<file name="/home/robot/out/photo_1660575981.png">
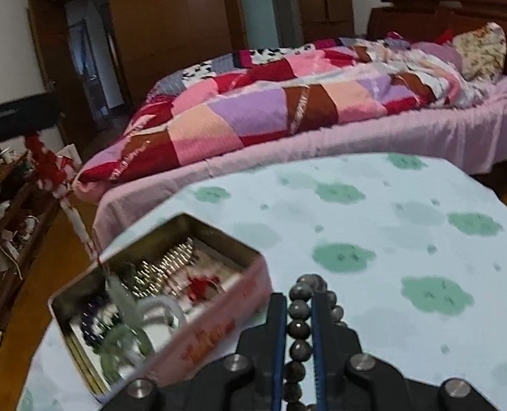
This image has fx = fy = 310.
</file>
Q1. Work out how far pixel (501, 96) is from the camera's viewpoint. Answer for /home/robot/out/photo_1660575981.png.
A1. Roughly 105.7 cm.

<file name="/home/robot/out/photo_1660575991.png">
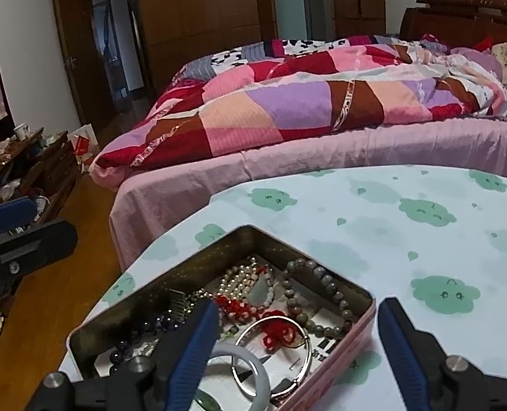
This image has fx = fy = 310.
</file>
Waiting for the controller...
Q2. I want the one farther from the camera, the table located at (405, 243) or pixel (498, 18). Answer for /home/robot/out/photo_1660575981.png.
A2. Pixel (498, 18).

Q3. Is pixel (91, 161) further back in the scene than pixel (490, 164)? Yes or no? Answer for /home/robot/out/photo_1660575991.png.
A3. Yes.

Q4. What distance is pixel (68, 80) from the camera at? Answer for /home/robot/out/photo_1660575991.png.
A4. Roughly 270.5 cm.

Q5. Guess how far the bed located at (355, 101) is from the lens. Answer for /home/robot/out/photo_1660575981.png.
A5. Roughly 102.4 cm.

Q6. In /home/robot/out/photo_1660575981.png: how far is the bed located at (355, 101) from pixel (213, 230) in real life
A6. Roughly 89.0 cm.

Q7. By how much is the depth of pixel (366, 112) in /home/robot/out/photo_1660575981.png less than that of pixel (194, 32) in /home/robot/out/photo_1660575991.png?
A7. 178.2 cm.

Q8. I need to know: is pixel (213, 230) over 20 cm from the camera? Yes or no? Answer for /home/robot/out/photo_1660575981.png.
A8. Yes.

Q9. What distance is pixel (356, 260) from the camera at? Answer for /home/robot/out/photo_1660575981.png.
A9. Roughly 30.3 cm.

